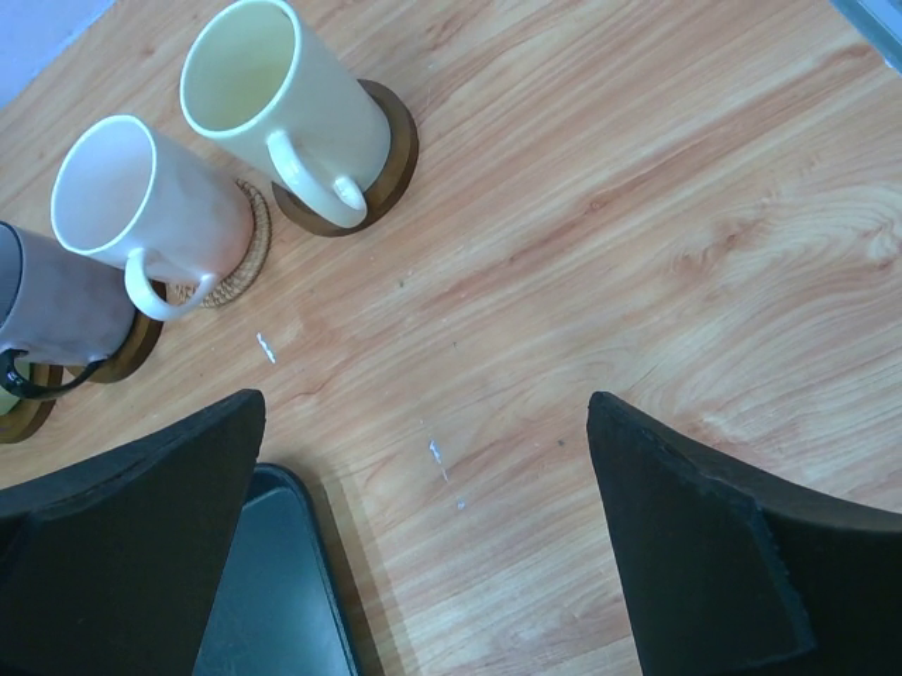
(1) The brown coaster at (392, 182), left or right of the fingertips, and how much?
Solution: left 28 millimeters
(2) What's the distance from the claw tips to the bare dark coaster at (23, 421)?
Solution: 449 millimeters
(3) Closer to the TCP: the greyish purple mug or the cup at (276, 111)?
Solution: the cup
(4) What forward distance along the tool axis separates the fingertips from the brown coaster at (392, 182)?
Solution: 215 millimeters
